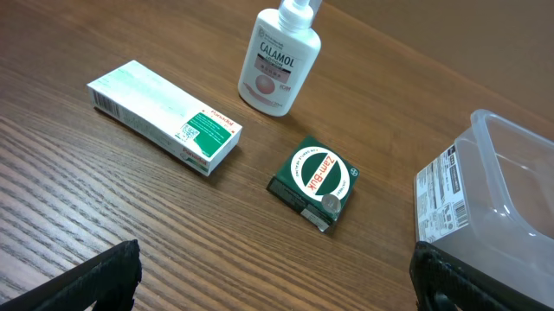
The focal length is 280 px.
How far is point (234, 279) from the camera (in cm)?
19.8
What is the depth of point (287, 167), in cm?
24.1
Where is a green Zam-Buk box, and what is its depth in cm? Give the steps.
Pixel: (312, 182)
Opposite edges: (288, 160), (344, 204)
Apparent span = √((344 − 288)² + (204 − 160)²) = 71 px
Physical span ≈ 6.1 cm
Distance from the camera = focal length × physical span ÷ apparent span = 280 × 6.1 ÷ 71 = 24.1 cm
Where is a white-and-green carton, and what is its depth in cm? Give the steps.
Pixel: (133, 94)
Opposite edges: (103, 76), (227, 153)
Apparent span = √((227 − 103)² + (153 − 76)²) = 146 px
Physical span ≈ 12.2 cm
Distance from the camera = focal length × physical span ÷ apparent span = 280 × 12.2 ÷ 146 = 23.4 cm
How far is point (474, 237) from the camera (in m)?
0.200
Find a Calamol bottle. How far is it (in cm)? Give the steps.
Pixel: (286, 42)
Opposite edges: (250, 44), (313, 62)
Apparent span = √((313 − 250)² + (62 − 44)²) = 66 px
Physical span ≈ 6.1 cm
Distance from the camera = focal length × physical span ÷ apparent span = 280 × 6.1 ÷ 66 = 25.9 cm
